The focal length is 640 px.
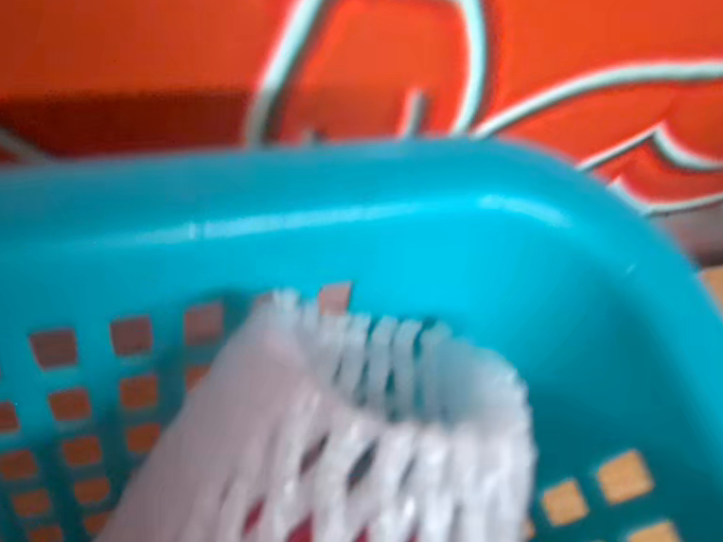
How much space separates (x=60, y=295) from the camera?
0.082 meters

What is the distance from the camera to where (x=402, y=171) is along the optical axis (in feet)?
0.321

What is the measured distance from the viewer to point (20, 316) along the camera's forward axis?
81mm

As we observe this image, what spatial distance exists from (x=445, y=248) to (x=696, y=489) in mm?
51

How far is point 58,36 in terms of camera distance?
135 mm

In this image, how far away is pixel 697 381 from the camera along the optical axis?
0.316 ft

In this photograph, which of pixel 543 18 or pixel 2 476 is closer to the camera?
pixel 2 476

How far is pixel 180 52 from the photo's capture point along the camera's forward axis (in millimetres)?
149

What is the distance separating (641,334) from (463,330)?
0.096 ft

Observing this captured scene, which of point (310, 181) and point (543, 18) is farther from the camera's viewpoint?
point (543, 18)

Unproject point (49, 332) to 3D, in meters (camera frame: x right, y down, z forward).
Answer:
(-0.045, 0.008, 0.088)

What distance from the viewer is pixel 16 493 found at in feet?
0.352

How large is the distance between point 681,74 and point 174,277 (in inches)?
7.81

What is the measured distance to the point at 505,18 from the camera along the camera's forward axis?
176 mm

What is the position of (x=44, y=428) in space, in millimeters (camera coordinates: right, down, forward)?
(-51, 24, 98)

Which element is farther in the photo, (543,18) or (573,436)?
(543,18)

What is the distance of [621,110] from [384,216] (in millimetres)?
162

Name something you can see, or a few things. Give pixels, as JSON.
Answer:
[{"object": "net", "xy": [390, 410]}]
